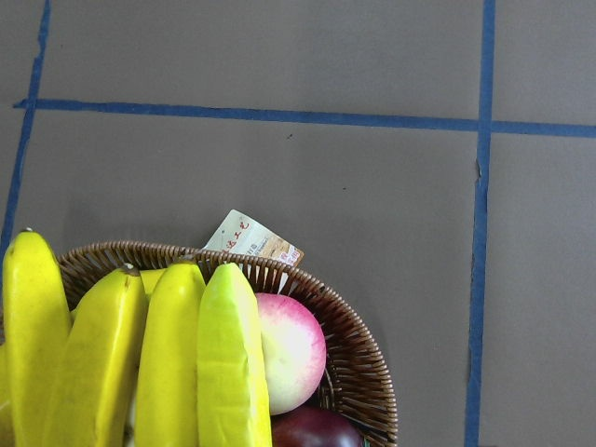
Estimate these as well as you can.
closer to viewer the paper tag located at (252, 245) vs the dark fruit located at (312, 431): the dark fruit
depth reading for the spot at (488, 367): 33.1 cm
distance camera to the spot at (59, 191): 38.3 cm
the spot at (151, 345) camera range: 25.1 cm
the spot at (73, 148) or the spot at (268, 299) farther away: the spot at (73, 148)
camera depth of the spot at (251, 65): 38.1 cm
